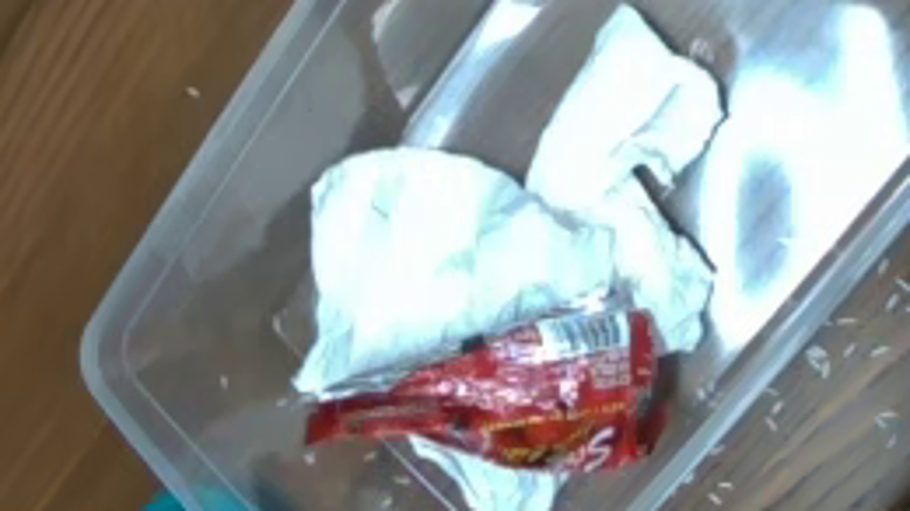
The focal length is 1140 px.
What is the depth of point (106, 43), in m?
0.511
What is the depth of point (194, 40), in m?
0.495
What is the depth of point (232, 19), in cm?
48.7
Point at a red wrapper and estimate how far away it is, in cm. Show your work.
Position in the image: (537, 397)
Edge pixels: (371, 380), (647, 392)
Apparent size = sqrt((647 - 371)^2 + (392 - 380)^2) = 276 px
Actual size: about 10.4 cm
Distance = focal length * actual size / apparent size = 1140 * 10.4 / 276 = 43.0 cm
